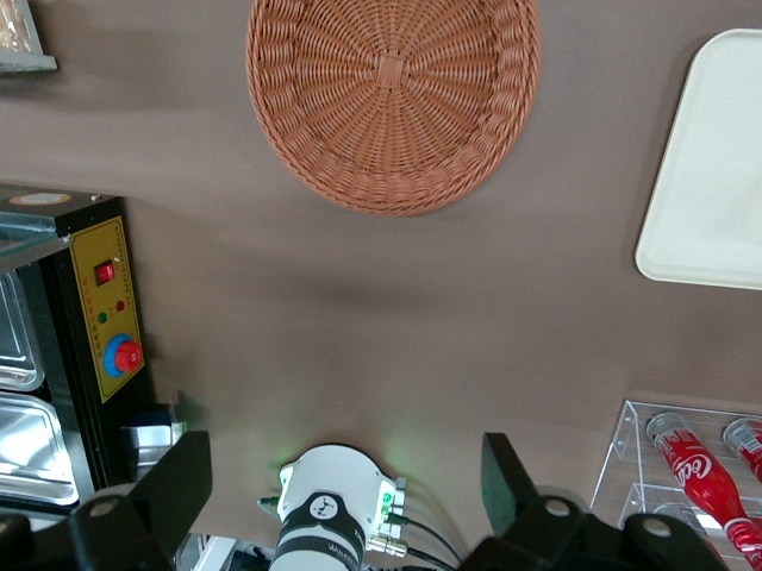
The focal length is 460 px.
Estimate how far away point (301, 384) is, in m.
0.686
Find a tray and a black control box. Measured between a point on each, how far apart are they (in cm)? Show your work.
Tray: pixel (707, 167), depth: about 50.6 cm
Black control box: pixel (101, 311), depth: about 57.3 cm
Difference in the image plane: about 72.7 cm
Depth difference = 57.3 - 50.6 = 6.7 cm
Total distance = sqrt(difference in the image plane^2 + depth difference^2) = sqrt(72.7^2 + 6.7^2) = 73.0 cm
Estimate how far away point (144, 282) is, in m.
0.646
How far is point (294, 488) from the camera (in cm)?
67.1
